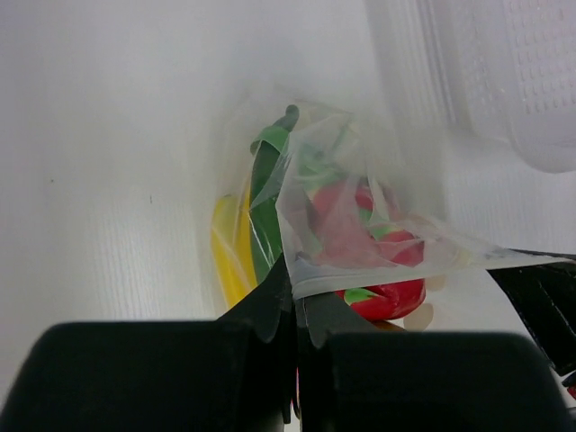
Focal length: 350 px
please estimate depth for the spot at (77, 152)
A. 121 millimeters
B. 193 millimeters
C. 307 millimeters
C
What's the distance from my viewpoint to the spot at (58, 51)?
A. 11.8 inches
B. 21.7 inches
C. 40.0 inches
A
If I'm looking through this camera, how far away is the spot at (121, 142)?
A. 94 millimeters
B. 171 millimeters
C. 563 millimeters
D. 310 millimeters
D
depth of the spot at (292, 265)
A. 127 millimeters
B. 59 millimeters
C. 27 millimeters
A
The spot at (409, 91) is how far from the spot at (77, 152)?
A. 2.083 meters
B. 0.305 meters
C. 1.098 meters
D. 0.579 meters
B
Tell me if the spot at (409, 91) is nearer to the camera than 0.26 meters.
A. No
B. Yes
A
